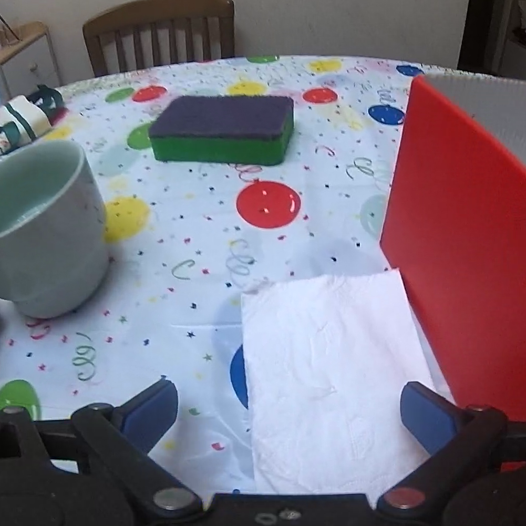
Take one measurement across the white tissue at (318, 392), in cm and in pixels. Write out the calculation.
Physical span ~ 8.0 cm
Edge pixels: (249, 399), (431, 383)
Span in the image = sqrt((431 - 249)**2 + (399 - 383)**2) = 183 px
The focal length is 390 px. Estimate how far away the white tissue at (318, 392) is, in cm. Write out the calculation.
Depth = focal length * physical span / span in the image = 390 * 8.0 / 183 = 17.0 cm
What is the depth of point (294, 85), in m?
0.37
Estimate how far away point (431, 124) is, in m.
0.14
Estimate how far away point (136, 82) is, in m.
0.40
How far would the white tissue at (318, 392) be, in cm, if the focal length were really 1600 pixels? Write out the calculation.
Depth = focal length * physical span / span in the image = 1600 * 8.0 / 183 = 69.9 cm
